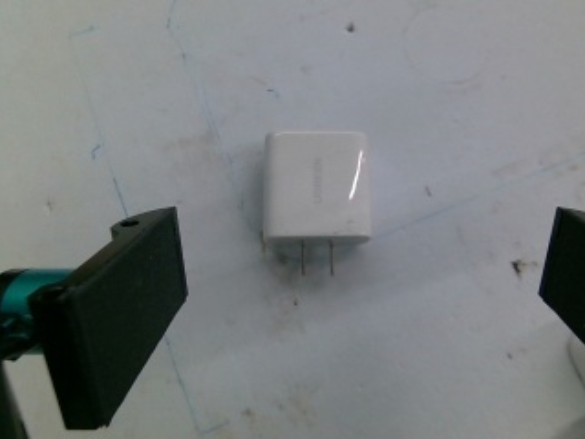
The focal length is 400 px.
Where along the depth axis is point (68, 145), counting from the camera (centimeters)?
approximately 20.8 cm
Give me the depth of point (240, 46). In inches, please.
approximately 8.6 in
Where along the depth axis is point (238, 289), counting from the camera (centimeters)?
approximately 19.0 cm
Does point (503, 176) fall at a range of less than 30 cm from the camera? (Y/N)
Y
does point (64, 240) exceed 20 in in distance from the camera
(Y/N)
N
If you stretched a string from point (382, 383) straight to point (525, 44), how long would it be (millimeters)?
approximately 201 mm
